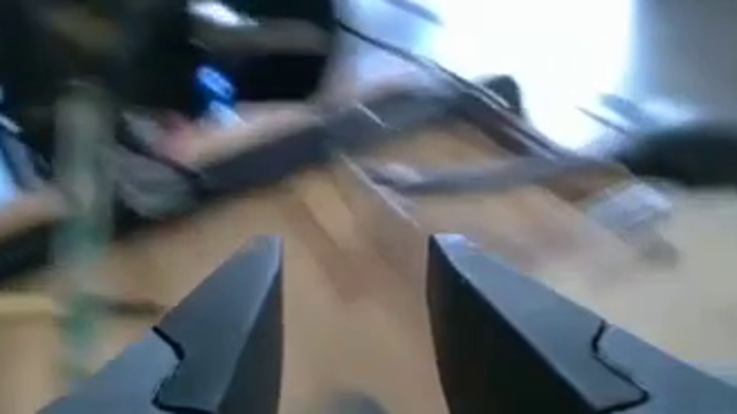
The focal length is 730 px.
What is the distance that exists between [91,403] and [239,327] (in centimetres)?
1.8

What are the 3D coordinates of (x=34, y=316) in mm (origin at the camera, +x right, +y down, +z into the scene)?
(-279, 91, 596)

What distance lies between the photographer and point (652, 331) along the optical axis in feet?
1.458

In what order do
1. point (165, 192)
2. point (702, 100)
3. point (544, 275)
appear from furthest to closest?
point (702, 100)
point (165, 192)
point (544, 275)

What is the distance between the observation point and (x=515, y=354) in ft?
0.254

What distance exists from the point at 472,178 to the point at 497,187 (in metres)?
0.021

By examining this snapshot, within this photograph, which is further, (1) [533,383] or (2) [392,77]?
(2) [392,77]

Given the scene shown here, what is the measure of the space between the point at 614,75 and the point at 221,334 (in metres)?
2.708

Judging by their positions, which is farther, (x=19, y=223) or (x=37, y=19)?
(x=19, y=223)

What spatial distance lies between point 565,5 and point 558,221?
9.469ft

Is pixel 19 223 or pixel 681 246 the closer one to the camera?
pixel 681 246

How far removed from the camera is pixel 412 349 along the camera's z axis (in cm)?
49.1

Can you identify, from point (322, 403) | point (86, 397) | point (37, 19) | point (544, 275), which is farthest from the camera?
point (322, 403)

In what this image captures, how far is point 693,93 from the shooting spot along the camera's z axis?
2399 mm

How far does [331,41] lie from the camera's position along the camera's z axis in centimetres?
29.9

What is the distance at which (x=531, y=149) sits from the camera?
65.1 cm

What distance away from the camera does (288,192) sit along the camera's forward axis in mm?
687

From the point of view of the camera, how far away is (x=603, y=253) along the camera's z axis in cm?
42.1

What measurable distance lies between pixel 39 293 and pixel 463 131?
0.417 meters

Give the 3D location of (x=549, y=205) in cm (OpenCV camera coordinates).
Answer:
(13.9, -0.2, 58.8)

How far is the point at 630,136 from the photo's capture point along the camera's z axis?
0.407 m

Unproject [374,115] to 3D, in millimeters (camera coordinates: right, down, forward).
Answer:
(4, -92, 733)

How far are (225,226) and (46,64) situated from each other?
41.8 centimetres
